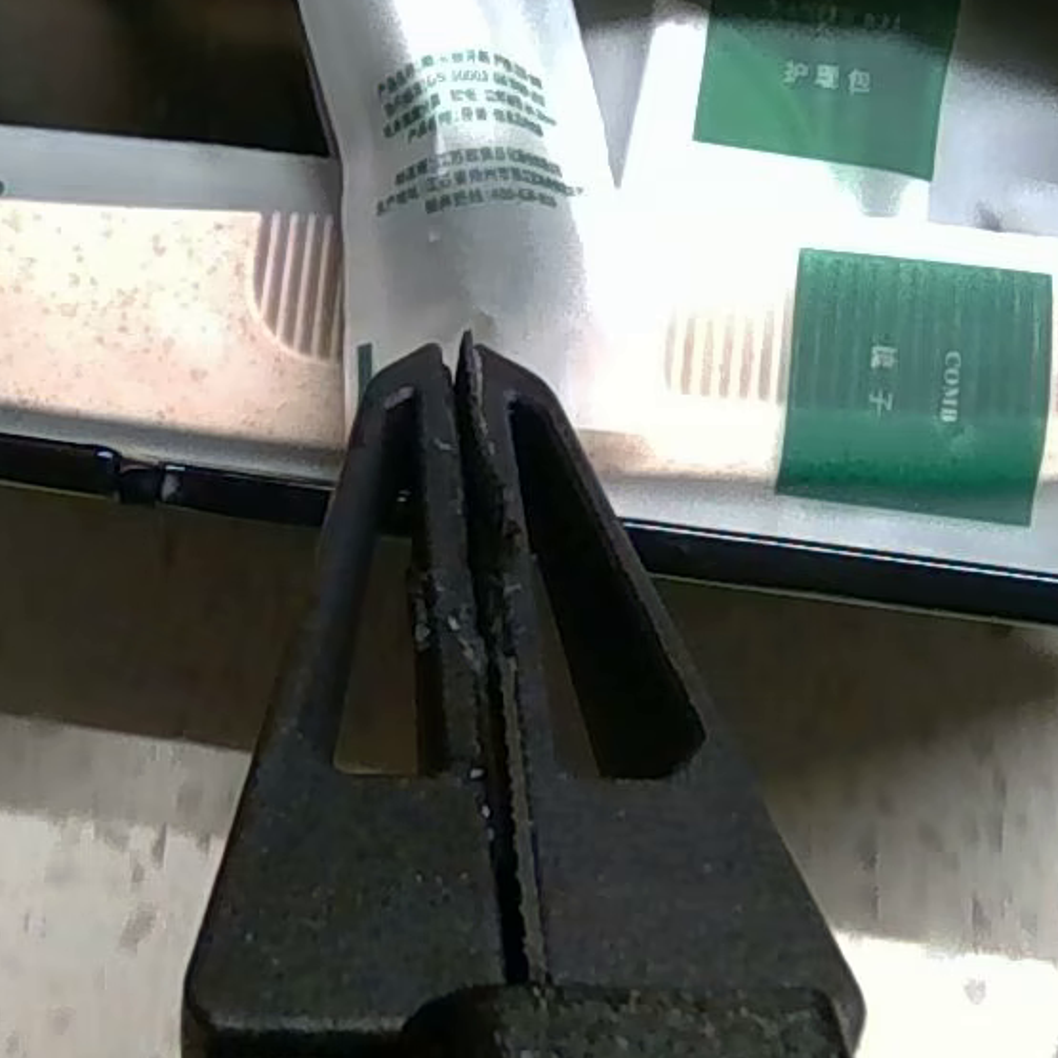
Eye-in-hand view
Operator: Ignore everything else; how wide is the green label at [923, 338] (centimeters)?
Robot: I'd estimate 2.8 centimeters.
Operator: Find the depth of the green label at [923, 338]. (Unit: centimeters)
Robot: About 13.9 centimeters from the camera.
